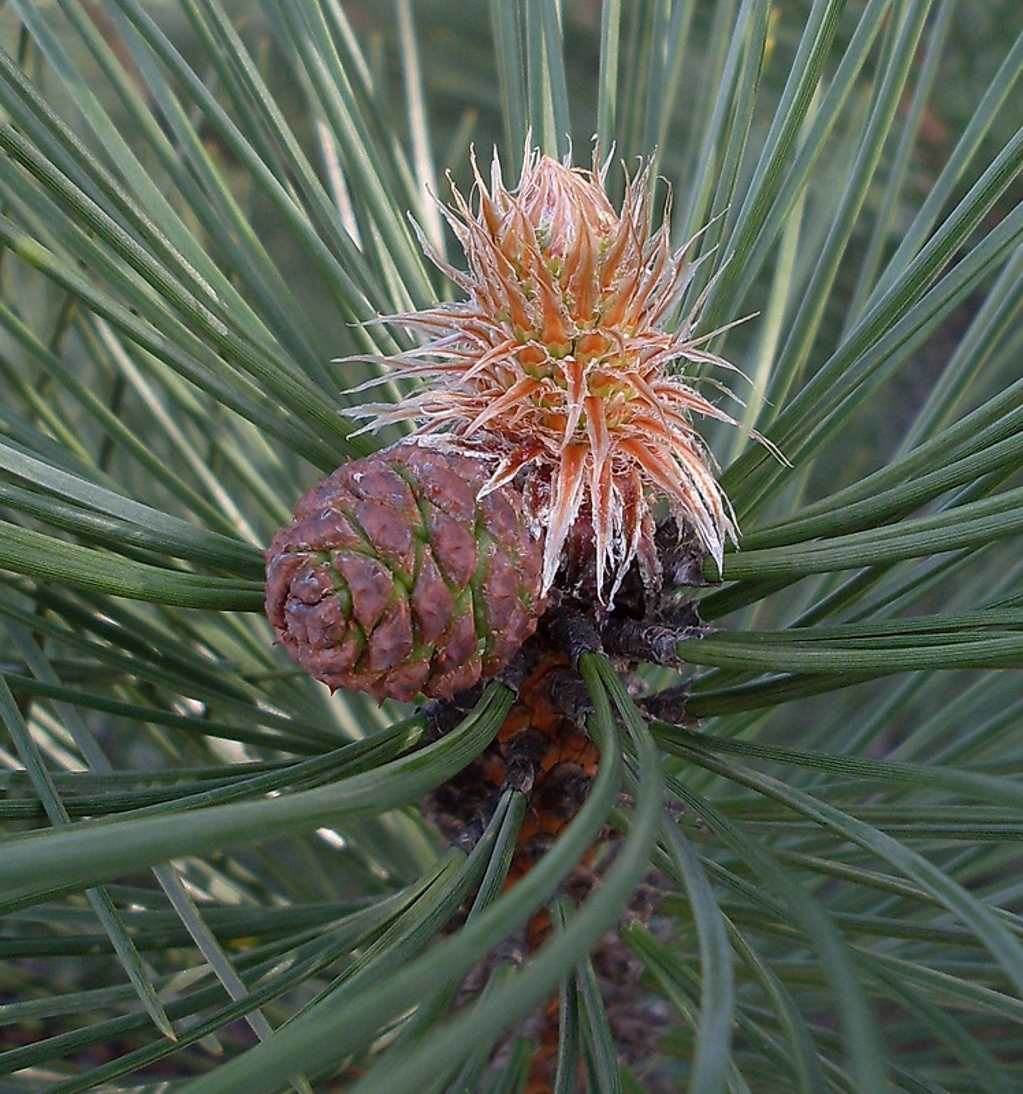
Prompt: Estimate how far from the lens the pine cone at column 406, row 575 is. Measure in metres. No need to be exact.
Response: About 0.13 m.

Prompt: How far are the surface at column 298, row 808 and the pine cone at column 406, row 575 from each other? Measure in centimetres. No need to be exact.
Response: Roughly 3 cm in a straight line.

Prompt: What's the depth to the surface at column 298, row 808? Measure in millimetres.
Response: 101 mm, roughly.

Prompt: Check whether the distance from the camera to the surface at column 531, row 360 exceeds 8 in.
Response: no

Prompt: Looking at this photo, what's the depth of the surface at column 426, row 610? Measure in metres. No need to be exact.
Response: Looks like 0.13 m.

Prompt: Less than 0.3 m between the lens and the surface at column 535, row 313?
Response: yes

